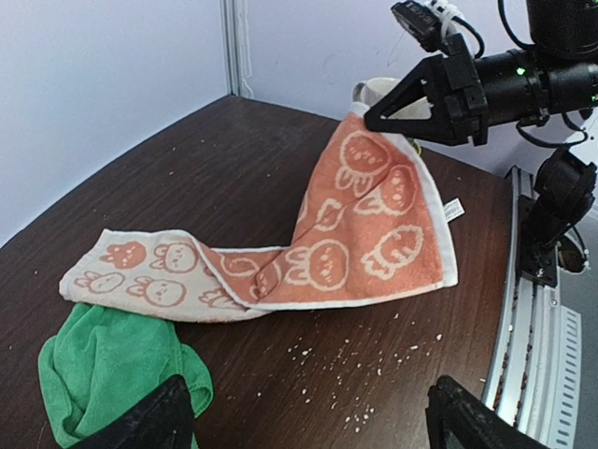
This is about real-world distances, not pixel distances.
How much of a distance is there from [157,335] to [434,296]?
30.1 cm

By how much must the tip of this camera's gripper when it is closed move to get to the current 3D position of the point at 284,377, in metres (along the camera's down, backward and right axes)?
(0.083, -0.184, -0.022)

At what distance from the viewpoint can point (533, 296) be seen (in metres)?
0.34

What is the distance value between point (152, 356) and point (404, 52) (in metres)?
0.65

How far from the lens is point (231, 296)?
12.62 inches

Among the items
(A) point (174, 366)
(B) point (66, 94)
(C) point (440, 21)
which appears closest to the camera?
(C) point (440, 21)

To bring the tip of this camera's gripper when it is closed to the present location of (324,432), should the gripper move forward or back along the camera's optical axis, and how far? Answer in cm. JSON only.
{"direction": "forward", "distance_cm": 14.7}

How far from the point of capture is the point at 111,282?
30.9 cm

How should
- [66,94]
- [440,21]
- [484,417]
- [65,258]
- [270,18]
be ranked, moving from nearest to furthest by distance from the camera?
1. [484,417]
2. [440,21]
3. [65,258]
4. [66,94]
5. [270,18]

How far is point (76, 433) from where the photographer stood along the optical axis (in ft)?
0.57

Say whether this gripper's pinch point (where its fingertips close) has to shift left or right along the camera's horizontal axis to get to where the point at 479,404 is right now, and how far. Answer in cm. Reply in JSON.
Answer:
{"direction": "right", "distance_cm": 4.6}

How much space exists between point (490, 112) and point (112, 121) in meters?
0.64

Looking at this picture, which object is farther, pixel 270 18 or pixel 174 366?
pixel 270 18

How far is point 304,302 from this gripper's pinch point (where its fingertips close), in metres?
0.18

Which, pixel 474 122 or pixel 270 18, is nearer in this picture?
pixel 474 122

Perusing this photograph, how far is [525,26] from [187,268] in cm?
65.4

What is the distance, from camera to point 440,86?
204mm

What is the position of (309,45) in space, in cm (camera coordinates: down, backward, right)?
(-43.0, -63.2, 0.7)

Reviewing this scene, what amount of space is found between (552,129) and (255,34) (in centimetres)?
70.4

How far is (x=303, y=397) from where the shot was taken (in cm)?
26.4

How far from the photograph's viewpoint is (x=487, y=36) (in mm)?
431

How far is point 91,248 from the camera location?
0.38m

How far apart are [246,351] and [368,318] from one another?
0.434ft

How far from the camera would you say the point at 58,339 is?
0.803 ft

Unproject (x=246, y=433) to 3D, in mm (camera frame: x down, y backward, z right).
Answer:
(176, -236, -54)

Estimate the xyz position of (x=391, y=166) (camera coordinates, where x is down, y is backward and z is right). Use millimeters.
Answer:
(-58, -261, 73)

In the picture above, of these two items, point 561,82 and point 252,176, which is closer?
point 561,82
